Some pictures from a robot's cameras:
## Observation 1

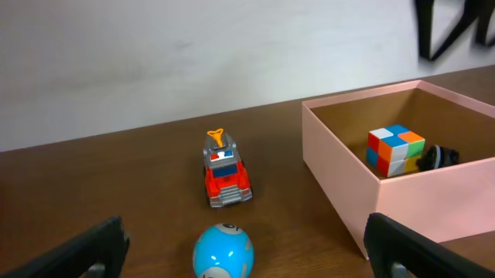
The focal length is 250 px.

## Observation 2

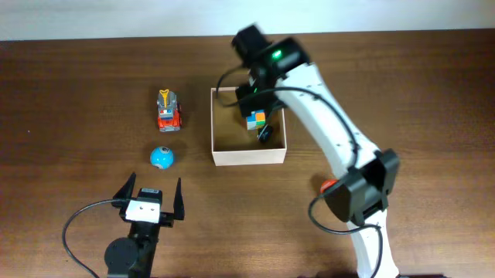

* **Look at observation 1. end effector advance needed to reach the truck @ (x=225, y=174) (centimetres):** 21
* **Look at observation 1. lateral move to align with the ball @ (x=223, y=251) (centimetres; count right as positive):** -2
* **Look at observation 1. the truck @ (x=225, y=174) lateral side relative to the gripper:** left
